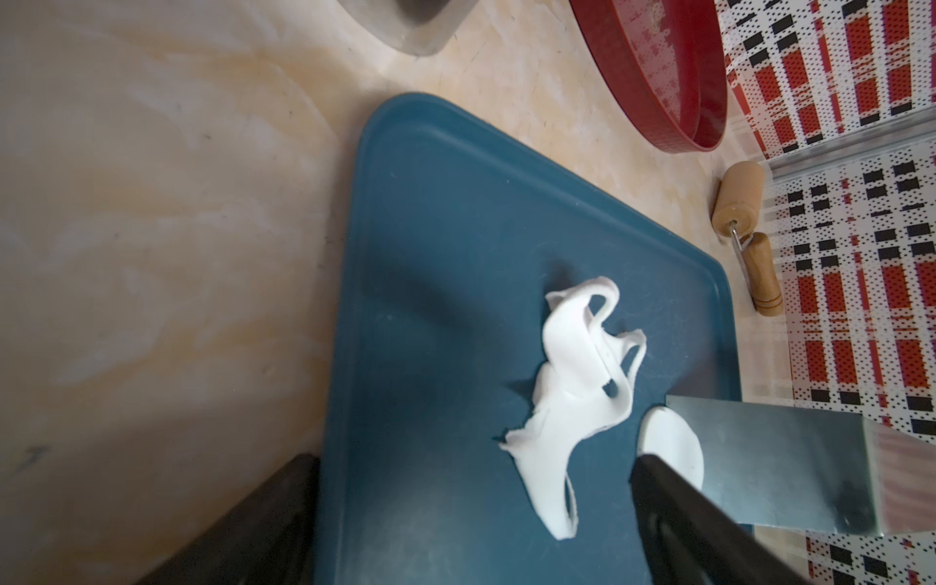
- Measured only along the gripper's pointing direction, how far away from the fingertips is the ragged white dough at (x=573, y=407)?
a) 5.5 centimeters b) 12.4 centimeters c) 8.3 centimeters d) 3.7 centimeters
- a)
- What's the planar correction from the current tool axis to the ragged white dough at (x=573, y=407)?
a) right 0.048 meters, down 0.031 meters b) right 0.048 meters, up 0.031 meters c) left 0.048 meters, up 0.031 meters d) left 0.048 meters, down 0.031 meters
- a)
